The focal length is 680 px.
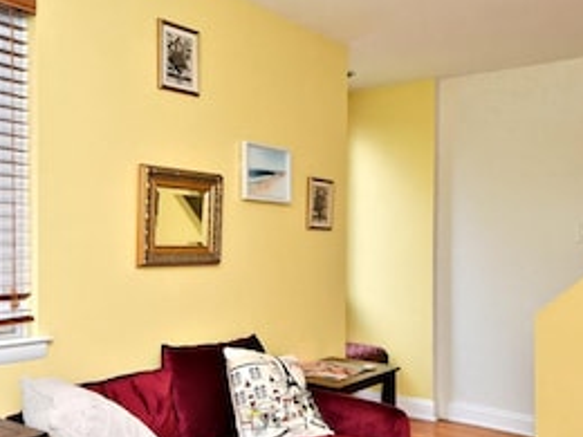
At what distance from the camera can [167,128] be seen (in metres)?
2.81

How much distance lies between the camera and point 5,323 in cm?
222

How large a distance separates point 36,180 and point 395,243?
316 cm

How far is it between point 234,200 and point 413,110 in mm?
2278

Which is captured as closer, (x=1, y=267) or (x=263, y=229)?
(x=1, y=267)

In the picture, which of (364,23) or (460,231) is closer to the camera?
(364,23)

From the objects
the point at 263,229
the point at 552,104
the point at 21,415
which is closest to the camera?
the point at 21,415

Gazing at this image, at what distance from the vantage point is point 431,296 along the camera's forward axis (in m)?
4.80

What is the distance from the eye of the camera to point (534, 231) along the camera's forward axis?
14.8 feet

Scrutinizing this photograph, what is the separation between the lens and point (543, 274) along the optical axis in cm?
445

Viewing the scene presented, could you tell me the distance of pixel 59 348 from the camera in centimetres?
238

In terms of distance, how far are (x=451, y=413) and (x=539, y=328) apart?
169 cm

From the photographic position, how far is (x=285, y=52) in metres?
3.49

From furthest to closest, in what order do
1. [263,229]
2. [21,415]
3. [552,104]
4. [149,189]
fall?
[552,104] > [263,229] > [149,189] > [21,415]

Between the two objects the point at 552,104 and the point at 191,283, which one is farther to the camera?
the point at 552,104

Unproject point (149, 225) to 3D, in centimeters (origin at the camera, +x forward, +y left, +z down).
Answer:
(270, 57, 3)

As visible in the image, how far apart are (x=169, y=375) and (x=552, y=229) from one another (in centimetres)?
289

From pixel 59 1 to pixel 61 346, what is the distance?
1221mm

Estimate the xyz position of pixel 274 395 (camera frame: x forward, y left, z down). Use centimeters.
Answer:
(271, 7, 72)

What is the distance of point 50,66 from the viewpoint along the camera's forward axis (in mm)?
2388

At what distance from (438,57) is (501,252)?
1.38 m

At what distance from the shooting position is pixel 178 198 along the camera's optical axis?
2.86m

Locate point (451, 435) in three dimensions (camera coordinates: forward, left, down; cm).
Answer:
(442, -106, 144)
